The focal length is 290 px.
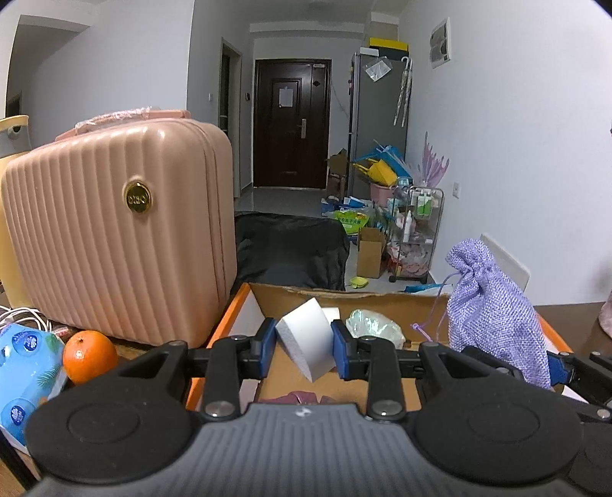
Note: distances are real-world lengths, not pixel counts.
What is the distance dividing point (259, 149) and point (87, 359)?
4.488 m

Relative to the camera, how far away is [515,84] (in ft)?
2.590

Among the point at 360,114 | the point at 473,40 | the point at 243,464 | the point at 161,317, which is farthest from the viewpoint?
the point at 360,114

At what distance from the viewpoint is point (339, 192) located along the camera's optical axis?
11.698 ft

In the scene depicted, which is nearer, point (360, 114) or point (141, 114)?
point (141, 114)

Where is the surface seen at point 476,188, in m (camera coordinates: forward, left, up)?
(1.259, -0.885, 0.342)

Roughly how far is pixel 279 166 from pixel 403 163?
109.07 inches

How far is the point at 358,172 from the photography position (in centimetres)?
261.9

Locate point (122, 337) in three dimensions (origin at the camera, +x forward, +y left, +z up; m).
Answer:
(0.267, 0.206, -0.094)

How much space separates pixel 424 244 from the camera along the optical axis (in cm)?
182.7

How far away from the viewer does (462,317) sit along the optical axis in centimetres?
16.8

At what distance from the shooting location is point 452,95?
143.6 cm

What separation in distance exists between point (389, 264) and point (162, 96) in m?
2.357

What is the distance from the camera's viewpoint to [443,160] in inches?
65.39

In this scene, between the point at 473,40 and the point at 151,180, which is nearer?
the point at 151,180

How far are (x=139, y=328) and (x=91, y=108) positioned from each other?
304.4 centimetres

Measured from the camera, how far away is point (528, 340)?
0.123m

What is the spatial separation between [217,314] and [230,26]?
3694mm

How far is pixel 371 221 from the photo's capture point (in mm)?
2456

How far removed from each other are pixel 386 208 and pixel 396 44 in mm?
1754

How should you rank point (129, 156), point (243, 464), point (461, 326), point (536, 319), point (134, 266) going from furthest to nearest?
point (134, 266), point (129, 156), point (461, 326), point (536, 319), point (243, 464)

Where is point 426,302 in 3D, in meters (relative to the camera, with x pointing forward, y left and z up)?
(0.289, -0.132, -0.051)

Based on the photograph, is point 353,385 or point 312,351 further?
point 353,385
